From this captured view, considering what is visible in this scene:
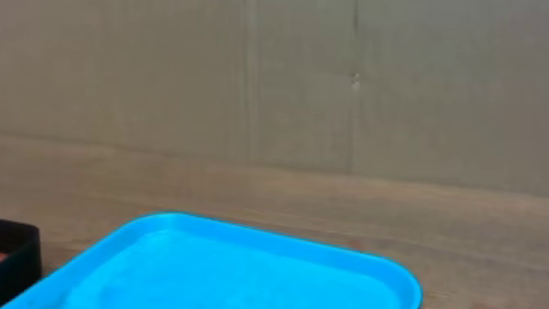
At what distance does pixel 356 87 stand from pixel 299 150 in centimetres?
11.4

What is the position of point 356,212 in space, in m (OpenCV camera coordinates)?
(0.088, 0.063, 0.529)

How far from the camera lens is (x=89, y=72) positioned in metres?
0.745

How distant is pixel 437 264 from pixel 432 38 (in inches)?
9.73

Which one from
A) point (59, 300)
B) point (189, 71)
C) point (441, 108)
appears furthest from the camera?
point (189, 71)

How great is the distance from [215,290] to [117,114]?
1.392ft

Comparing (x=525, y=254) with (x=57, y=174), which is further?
(x=57, y=174)

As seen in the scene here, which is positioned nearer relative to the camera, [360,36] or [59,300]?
[59,300]

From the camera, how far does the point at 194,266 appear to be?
45.1cm

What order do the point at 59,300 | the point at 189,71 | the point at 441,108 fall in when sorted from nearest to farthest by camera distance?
the point at 59,300
the point at 441,108
the point at 189,71

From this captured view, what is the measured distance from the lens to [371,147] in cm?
60.3

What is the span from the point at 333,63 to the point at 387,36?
69 millimetres

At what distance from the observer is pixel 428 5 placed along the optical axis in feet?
1.728

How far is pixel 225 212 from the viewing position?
0.548 metres

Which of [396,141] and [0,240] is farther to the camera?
[396,141]

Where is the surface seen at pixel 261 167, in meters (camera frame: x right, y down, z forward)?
(-0.018, 0.018, 0.666)

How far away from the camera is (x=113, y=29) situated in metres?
0.699

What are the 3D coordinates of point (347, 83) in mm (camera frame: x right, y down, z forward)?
(86, -84, 588)

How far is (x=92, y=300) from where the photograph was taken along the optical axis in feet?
1.338

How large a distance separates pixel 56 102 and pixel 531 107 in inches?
27.02

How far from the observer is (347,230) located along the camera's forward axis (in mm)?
496

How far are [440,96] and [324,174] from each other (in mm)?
169

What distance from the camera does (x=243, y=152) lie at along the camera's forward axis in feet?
2.224
